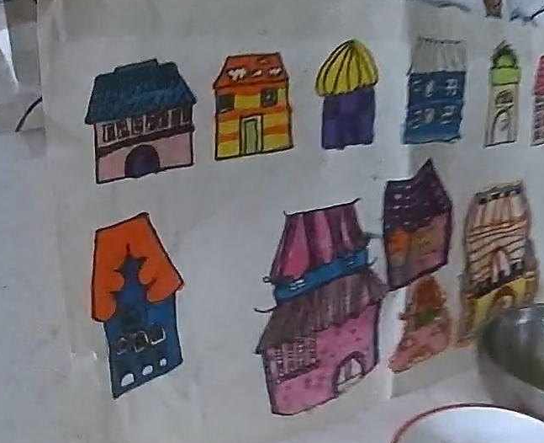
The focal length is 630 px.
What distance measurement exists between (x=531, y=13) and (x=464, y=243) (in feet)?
0.55

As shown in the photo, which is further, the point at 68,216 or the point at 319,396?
the point at 319,396

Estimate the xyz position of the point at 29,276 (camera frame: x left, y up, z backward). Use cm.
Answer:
(10.0, -2.0, -24.8)

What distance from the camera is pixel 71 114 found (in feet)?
0.81

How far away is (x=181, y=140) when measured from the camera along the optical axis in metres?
0.27

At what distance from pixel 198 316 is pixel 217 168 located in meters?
0.07

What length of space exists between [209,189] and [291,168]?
0.04 m

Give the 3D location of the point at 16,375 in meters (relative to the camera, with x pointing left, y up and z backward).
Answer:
(0.110, -0.063, -0.250)

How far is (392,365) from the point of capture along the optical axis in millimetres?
365

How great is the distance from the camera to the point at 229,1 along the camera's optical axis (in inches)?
10.80

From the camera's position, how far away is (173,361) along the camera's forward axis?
29.0 centimetres

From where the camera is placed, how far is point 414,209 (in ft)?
1.15

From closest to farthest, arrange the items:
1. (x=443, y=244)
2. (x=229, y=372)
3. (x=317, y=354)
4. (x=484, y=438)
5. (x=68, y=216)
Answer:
(x=68, y=216)
(x=484, y=438)
(x=229, y=372)
(x=317, y=354)
(x=443, y=244)

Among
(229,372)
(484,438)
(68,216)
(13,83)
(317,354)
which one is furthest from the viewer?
(317,354)

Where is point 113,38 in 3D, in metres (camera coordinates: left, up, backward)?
(0.063, 0.079, -0.250)

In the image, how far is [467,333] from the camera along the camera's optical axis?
389 millimetres

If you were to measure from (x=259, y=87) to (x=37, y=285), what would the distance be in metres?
0.13

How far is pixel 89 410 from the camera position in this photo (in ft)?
0.89

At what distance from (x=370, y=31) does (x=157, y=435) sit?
23.0cm

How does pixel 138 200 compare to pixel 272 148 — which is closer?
pixel 138 200

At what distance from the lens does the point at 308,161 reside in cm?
31.0
